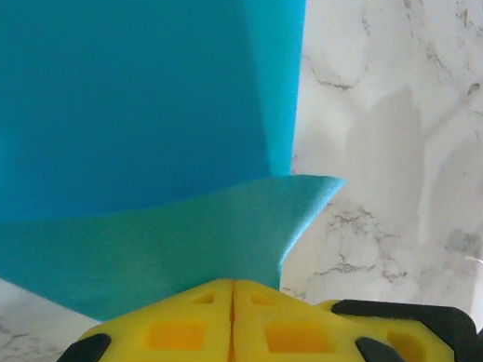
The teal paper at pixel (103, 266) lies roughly 3.4 cm from the fingertips.
